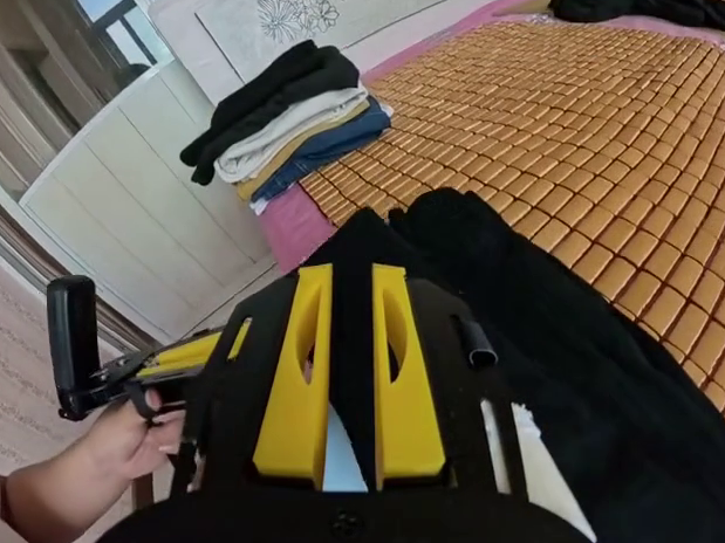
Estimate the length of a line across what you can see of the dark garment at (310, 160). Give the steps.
Actual size ≈ 29.3 cm
Opposite edges: (250, 200), (384, 111)
Size in pixels = √((384 − 250)² + (200 − 111)²) = 161 px
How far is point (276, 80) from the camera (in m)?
0.505
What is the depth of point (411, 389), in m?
0.072
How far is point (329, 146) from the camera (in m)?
0.547
